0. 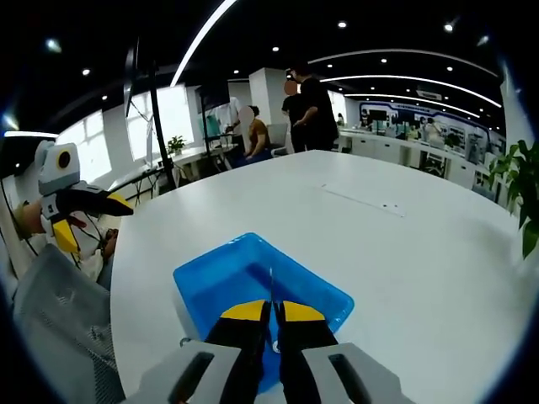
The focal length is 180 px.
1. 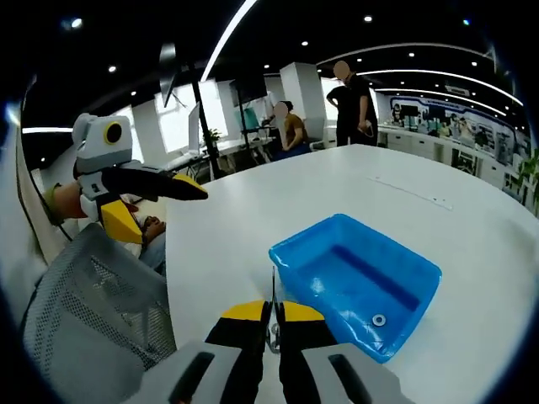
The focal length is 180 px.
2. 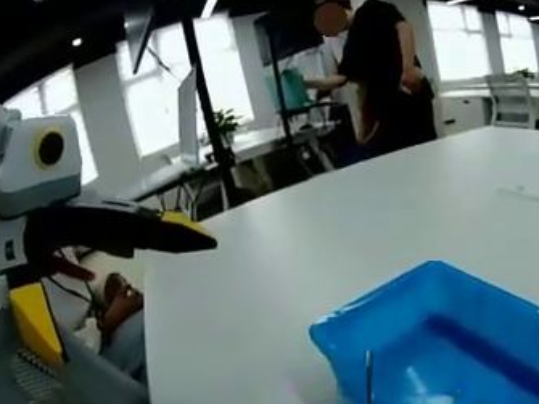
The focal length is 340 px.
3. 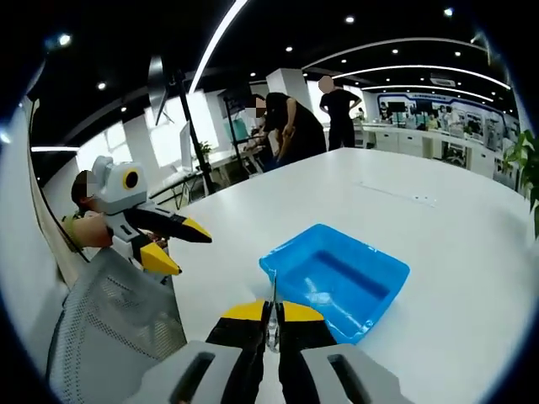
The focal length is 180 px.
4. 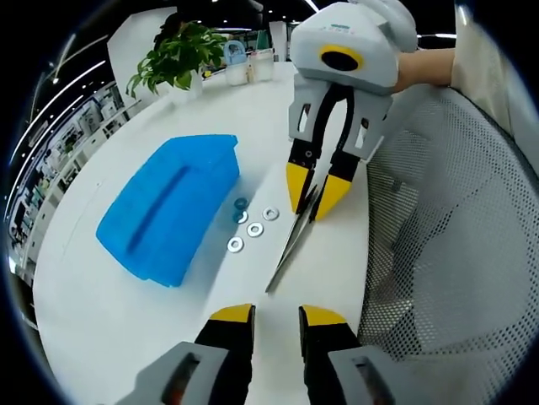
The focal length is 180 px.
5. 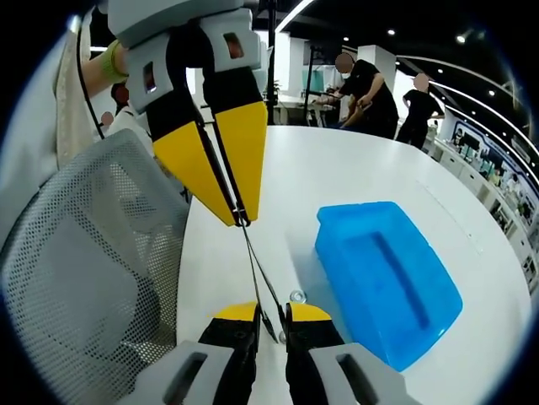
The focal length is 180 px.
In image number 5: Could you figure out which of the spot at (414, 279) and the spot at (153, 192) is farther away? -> The spot at (153, 192)
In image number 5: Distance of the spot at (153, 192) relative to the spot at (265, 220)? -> 155 mm
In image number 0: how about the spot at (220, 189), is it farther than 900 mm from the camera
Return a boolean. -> False
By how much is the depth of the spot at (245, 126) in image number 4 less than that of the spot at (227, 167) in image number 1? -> 2495 mm
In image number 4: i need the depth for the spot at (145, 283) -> 138 mm
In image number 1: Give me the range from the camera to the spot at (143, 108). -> 2744 mm
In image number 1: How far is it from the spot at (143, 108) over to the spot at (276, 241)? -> 4645 mm
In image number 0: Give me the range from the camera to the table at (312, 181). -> 562 mm
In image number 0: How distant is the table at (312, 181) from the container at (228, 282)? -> 435 mm
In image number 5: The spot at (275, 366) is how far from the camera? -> 106 mm
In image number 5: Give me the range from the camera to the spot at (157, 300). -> 145 mm
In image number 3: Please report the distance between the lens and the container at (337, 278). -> 237 mm
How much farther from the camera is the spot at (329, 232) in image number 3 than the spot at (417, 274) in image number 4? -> 151 mm
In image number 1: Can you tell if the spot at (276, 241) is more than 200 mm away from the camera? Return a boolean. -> True
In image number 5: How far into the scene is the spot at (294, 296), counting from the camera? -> 156 mm
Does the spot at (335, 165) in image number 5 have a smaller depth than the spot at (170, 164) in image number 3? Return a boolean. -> True
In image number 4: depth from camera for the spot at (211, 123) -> 325 mm
